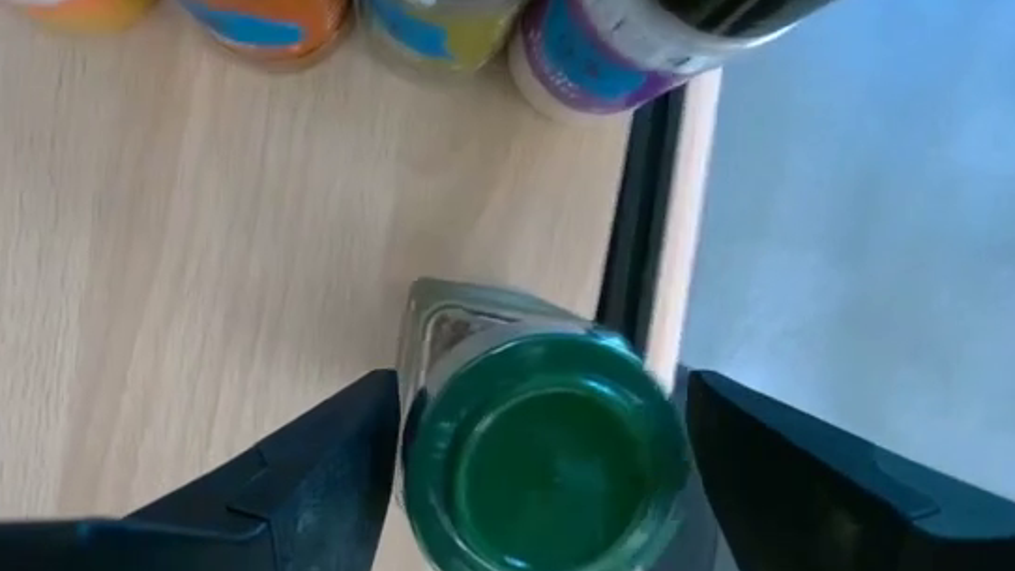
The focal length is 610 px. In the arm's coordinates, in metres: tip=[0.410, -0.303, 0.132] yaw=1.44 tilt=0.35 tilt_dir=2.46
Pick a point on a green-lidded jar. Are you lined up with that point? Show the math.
Green-lidded jar: at (538, 470)
Going straight down, the gripper lands at: (545, 394)
Offset right in the picture ≈ -0.007 m
Offset up in the picture ≈ -0.006 m
Picture right, in the arm's axes = (cos(yaw), sin(yaw)) = (cos(1.44), sin(1.44)) = (0.130, 0.991)
Picture up, in the arm's axes = (-sin(yaw), cos(yaw)) = (-0.991, 0.130)
Move = offset right · picture right + offset up · picture up = -0.007 · (0.130, 0.991) + (-0.006) · (-0.991, 0.130) = (0.005, -0.008) m
New position = tip + move = (0.410, -0.303) + (0.005, -0.008) = (0.415, -0.311) m
Length of the move = √(0.005² + (-0.008)²) = 0.009 m
Lined up (within 0.02 m)? 0.009 < 0.02, so yes
